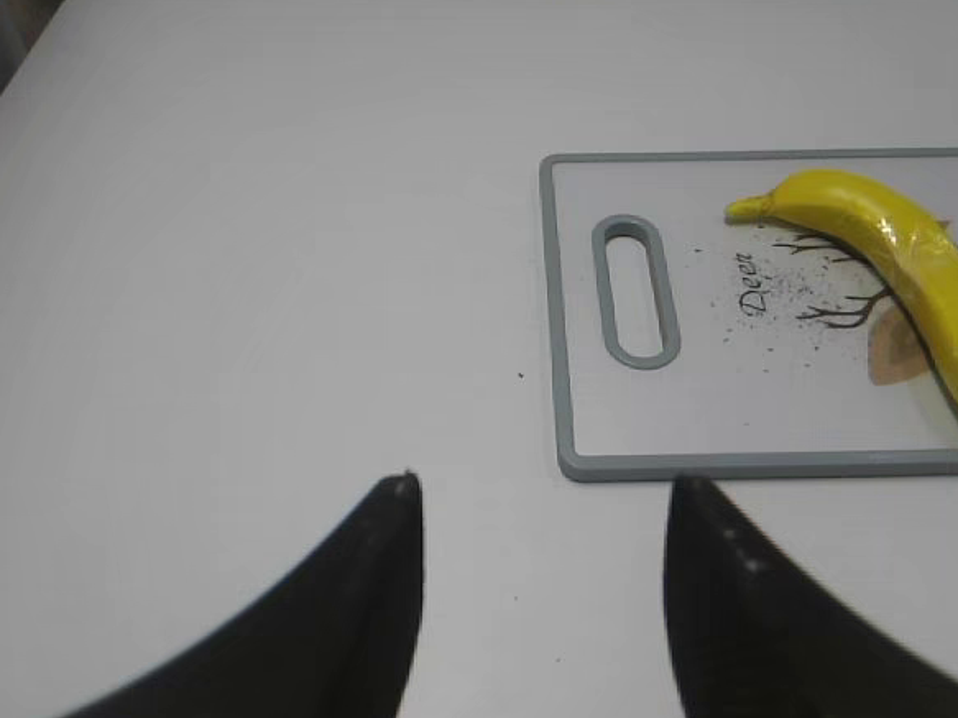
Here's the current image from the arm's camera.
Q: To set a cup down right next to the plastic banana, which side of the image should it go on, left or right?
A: right
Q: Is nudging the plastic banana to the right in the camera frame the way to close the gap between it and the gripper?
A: no
